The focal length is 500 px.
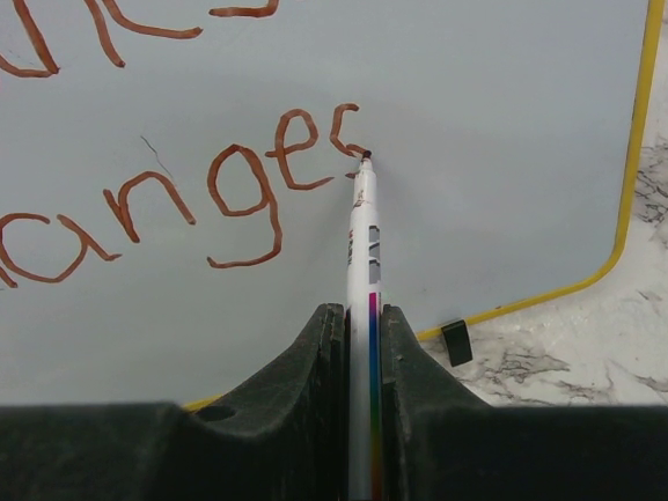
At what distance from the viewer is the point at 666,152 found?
0.986ft

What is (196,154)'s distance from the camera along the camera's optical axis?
0.609 feet

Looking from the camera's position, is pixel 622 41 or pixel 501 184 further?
pixel 501 184

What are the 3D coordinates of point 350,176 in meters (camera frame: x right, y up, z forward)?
(0.007, 0.029, 0.200)

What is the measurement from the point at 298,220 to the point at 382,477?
124 millimetres

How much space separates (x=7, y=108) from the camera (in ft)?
0.553

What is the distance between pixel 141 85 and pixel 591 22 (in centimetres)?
15.7

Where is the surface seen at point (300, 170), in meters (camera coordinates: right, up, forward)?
(-0.012, 0.031, 0.195)

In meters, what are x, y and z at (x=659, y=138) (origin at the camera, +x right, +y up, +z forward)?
(0.210, 0.073, 0.303)

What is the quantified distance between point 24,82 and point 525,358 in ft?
0.873

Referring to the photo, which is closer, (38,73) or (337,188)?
(38,73)

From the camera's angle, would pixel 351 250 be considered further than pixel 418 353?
Yes

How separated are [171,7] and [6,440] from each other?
0.494 feet

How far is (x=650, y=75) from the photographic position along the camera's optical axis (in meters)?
0.188

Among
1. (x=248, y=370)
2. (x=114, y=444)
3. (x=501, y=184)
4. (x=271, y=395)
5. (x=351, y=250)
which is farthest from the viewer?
(x=248, y=370)

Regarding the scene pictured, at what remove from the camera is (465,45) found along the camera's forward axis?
17.3 cm

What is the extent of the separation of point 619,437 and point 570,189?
8.31 inches

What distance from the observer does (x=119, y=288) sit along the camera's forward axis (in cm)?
21.9

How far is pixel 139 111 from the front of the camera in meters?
0.174

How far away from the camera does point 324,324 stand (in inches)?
4.97

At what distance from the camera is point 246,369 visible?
261 millimetres

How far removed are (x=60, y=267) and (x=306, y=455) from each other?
0.573 feet

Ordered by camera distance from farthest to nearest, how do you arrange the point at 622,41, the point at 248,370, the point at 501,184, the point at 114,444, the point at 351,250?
the point at 248,370 > the point at 501,184 > the point at 622,41 > the point at 351,250 > the point at 114,444
